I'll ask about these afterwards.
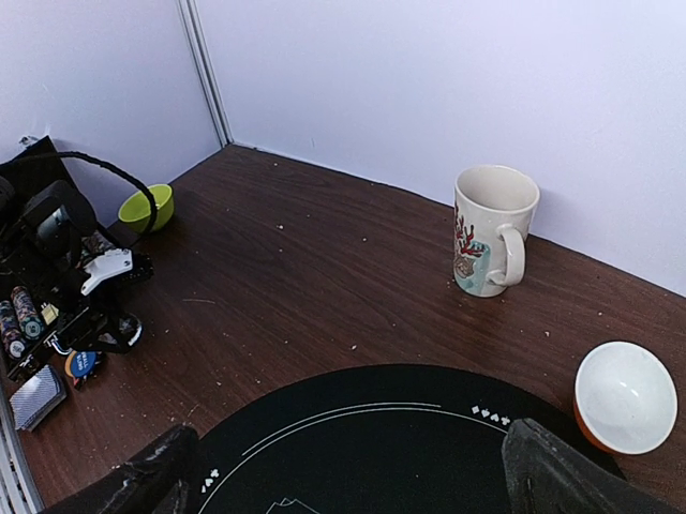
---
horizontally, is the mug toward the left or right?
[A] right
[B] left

[A]

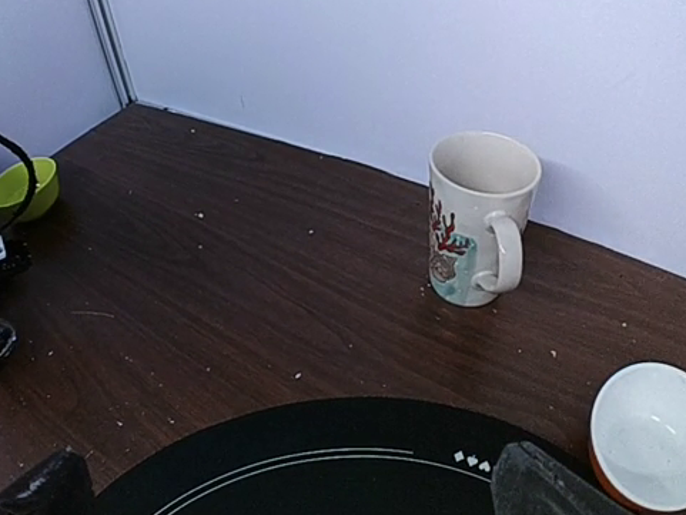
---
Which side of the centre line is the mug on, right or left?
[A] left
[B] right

[B]

